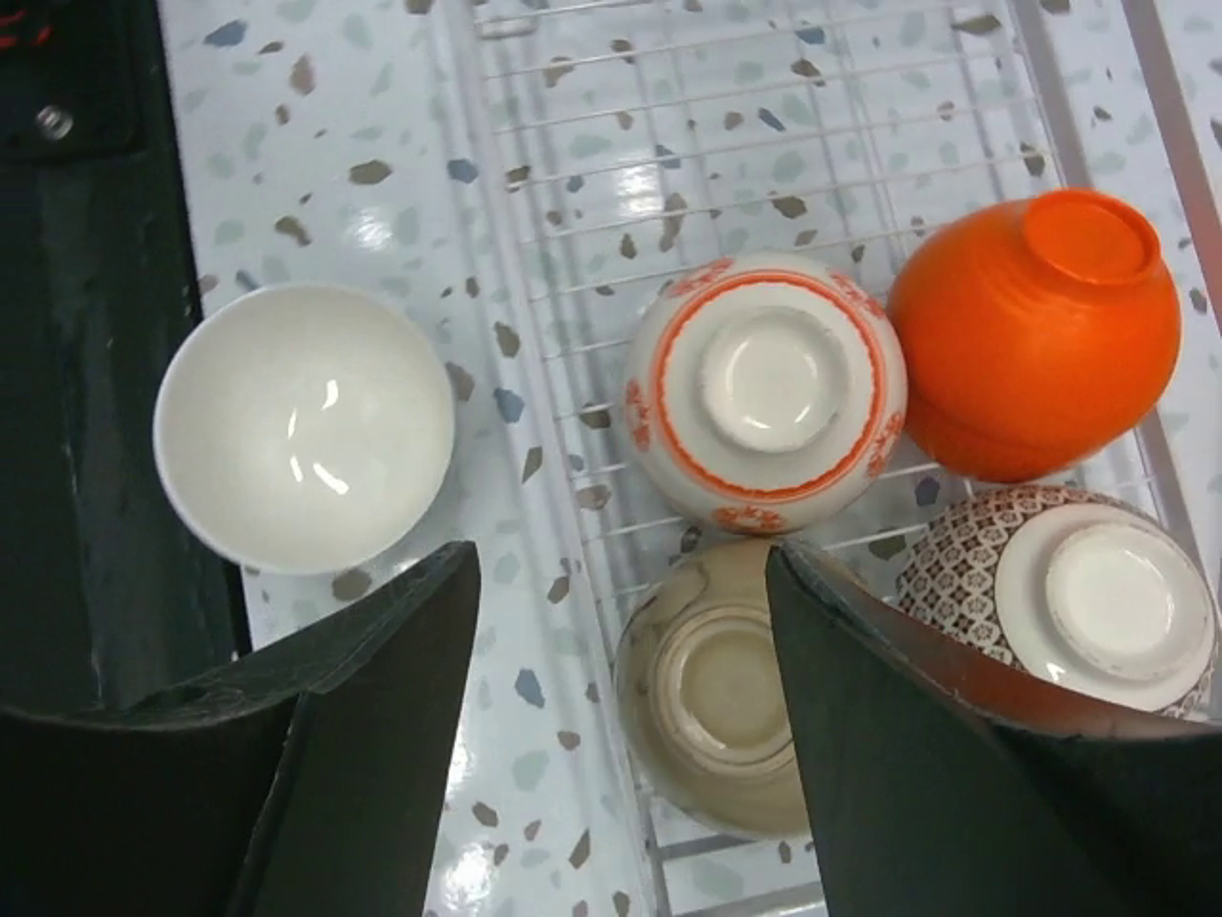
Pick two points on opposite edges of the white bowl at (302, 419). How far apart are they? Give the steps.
Physical size ≈ 11.6 cm
Edge pixels: (303, 285), (303, 574)
Size in the image = 574 − 285 = 289 px
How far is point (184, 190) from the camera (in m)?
0.368
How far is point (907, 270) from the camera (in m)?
0.307
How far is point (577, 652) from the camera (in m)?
0.354
